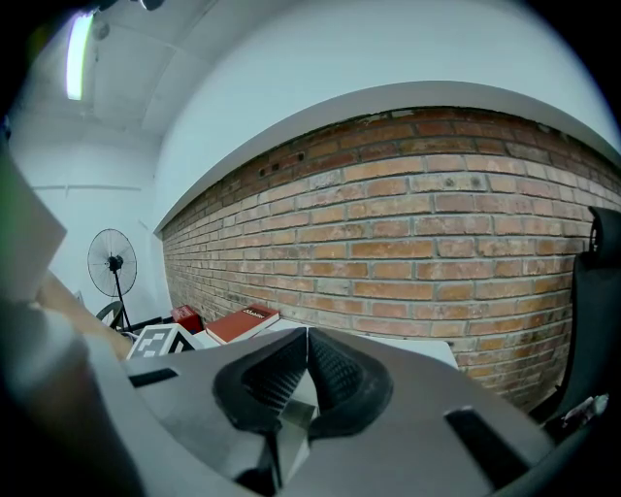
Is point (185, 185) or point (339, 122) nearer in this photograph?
point (339, 122)

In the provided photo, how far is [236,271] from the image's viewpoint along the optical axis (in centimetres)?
68.4

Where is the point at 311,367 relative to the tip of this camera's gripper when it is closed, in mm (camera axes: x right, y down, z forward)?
(7, 35, -13)

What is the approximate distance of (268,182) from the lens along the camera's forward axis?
0.55m

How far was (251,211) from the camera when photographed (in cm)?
60.5

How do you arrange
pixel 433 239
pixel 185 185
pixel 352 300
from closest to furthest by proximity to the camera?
pixel 433 239 < pixel 352 300 < pixel 185 185

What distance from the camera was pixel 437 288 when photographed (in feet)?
1.03

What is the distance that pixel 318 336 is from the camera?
9.3 cm

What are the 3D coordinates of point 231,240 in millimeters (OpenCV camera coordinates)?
(-403, -50, 687)

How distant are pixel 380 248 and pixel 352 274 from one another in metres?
0.11

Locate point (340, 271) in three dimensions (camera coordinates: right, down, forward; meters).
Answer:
(0.088, 0.065, 0.443)

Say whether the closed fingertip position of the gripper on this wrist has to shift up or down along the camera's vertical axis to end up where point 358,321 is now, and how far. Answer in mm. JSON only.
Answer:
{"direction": "down", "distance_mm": 172}

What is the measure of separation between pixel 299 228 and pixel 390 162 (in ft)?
1.15

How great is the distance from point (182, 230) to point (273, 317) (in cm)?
122.3

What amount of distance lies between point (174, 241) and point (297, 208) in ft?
5.25

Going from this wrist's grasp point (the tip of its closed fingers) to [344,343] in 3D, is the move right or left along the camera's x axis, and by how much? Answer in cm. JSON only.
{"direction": "right", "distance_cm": 2.8}

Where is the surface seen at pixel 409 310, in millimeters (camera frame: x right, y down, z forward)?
(278, 169, 351)

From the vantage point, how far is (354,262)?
0.42m

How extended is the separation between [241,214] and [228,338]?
0.52 metres

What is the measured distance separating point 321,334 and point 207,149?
0.87 metres

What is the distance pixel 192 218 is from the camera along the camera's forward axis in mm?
931

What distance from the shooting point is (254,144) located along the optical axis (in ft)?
1.42

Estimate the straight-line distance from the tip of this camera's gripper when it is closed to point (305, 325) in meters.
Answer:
0.46

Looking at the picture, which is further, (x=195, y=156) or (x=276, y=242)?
(x=195, y=156)

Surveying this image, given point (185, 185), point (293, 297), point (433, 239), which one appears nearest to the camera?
point (433, 239)

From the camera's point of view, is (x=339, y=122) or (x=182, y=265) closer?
(x=339, y=122)

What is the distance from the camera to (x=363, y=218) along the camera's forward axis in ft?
1.31
